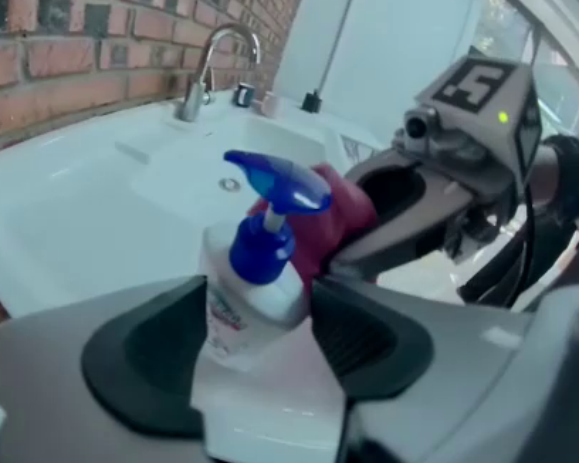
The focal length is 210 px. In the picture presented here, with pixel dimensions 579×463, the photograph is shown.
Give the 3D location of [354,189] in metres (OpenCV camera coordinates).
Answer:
(0.041, -0.025, 0.133)

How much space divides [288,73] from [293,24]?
38.9 centimetres

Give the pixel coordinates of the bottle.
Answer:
[254,286]

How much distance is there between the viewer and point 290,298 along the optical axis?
100 mm

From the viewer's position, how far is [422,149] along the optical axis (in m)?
0.145

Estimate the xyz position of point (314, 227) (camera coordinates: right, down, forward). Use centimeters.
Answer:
(1.4, -0.2, 12.4)

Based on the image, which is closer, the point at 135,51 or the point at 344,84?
the point at 135,51

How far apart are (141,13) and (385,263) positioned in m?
0.496

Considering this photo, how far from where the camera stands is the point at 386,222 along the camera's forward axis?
0.129 metres

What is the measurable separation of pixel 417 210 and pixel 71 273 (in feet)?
0.960

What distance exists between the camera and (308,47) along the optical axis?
1.260 meters

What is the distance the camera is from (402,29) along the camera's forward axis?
1.113m

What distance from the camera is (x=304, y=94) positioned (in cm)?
149.6

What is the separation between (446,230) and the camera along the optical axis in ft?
0.397

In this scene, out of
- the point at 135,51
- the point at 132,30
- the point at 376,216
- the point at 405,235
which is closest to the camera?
the point at 405,235

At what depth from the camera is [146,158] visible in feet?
0.977

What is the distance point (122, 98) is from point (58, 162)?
0.594ft

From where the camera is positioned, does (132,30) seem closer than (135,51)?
Yes
